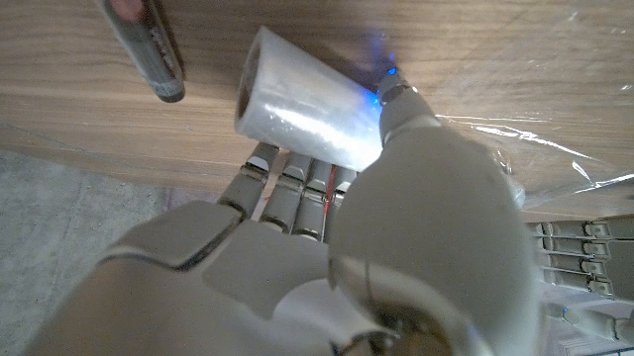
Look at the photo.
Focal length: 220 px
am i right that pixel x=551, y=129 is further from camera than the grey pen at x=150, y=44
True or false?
true
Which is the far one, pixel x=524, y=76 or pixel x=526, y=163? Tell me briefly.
Pixel x=526, y=163, by depth.
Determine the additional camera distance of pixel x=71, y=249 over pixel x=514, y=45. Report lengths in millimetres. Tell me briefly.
Pixel x=71, y=249 sits 461mm further back.
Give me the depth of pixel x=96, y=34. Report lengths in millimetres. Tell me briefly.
Roughly 124mm from the viewpoint.
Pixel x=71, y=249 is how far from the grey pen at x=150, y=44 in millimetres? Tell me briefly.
Just about 750mm.
